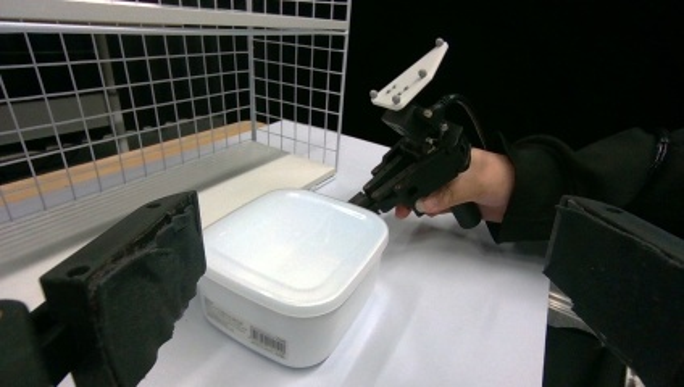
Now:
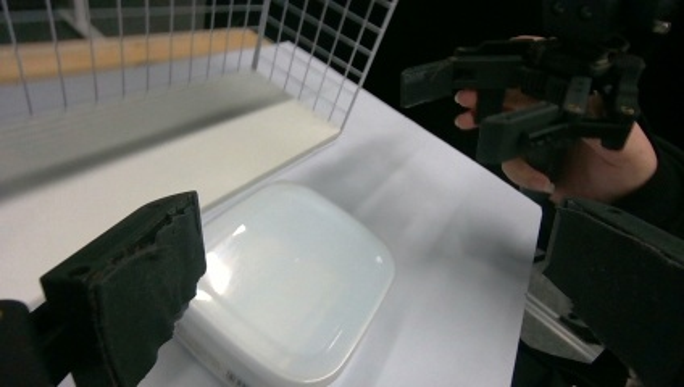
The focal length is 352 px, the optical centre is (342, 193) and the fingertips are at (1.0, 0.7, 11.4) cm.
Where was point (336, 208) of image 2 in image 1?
[328, 198]
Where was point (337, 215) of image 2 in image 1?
[330, 202]
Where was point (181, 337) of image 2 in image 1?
[207, 314]
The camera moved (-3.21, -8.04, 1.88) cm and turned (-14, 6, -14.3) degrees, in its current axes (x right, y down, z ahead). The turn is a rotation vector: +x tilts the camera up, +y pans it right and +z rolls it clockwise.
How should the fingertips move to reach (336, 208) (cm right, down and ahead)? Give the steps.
Same point in image 1: (328, 198)
Lens distortion: small
Without the rotation = (328, 198) rotated by (14, -6, 14.3) degrees = (300, 102)
Shift in y = 102 - 208 = -106 px
Pixels from centre = 102 - 193 = -91 px
Depth = (focal length × move down - pixels from centre × move ahead) / shift = (352 × (-8.04) - (-91) × 1.88) / (-106) = (-2830.08 - (-171.08)) / (-106) = -2659 / (-106) = 25.1 cm
Right of the camera = (x - centre x) × depth / focal length = (336 - 342) × 25.1 / 352 = -0.4 cm
Down from the camera = (y - centre y) × depth / focal length = (208 - 193) × 25.1 / 352 = 1.1 cm
From the fingertips = (right, down, depth) - fingertips = (-0.4, 1.1, 25.1) - (1.0, 0.7, 11.4) = (-1.4, 0.4, 13.7) cm
Is that point where the fingertips would close? no
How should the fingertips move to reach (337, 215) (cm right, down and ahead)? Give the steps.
Same point in image 1: (330, 202)
Lens distortion: small
Without the rotation = (330, 202) rotated by (14, -6, 14.3) degrees = (301, 107)
Shift in y = 107 - 215 = -108 px
Pixels from centre = 107 - 193 = -86 px
Depth = (focal length × move down - pixels from centre × move ahead) / shift = (352 × (-8.04) - (-86) × 1.88) / (-108) = (-2830.08 - (-161.68)) / (-108) = -2668.4 / (-108) = 24.7 cm
Right of the camera = (x - centre x) × depth / focal length = (337 - 342) × 24.7 / 352 = -0.4 cm
Down from the camera = (y - centre y) × depth / focal length = (215 - 193) × 24.7 / 352 = 1.5 cm
From the fingertips = (right, down, depth) - fingertips = (-0.4, 1.5, 24.7) - (1.0, 0.7, 11.4) = (-1.4, 0.8, 13.3) cm
Is that point where the fingertips would close? no
